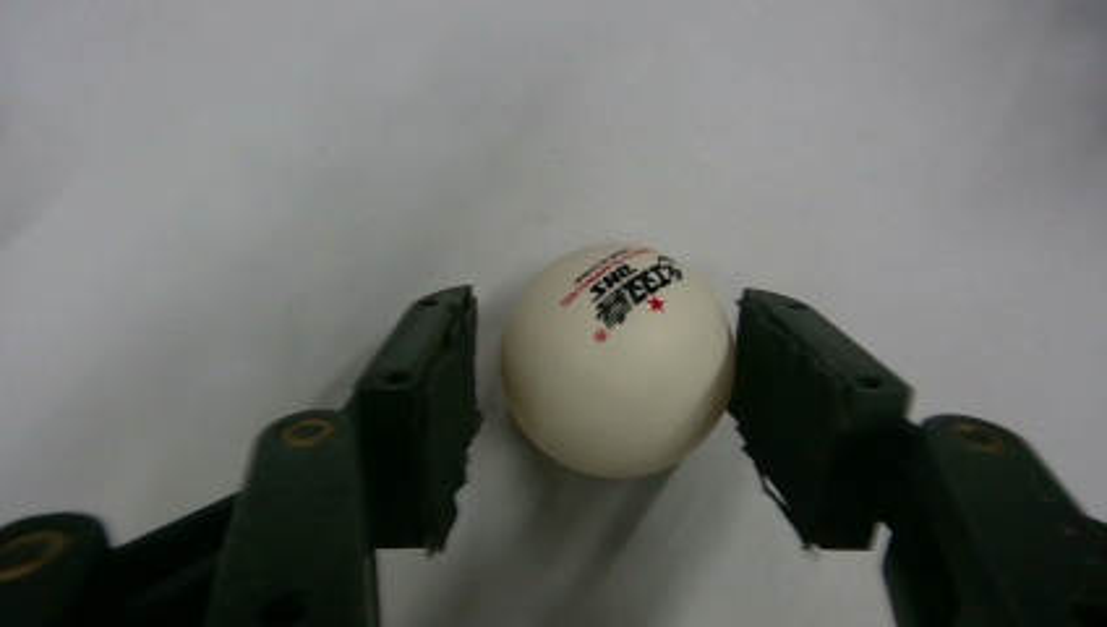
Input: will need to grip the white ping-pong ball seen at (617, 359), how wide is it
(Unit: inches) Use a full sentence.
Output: The width across the white ping-pong ball seen at (617, 359) works out to 1.3 inches.
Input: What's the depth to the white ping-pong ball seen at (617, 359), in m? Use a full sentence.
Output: The estimated depth of the white ping-pong ball seen at (617, 359) from the camera is 0.081 meters.
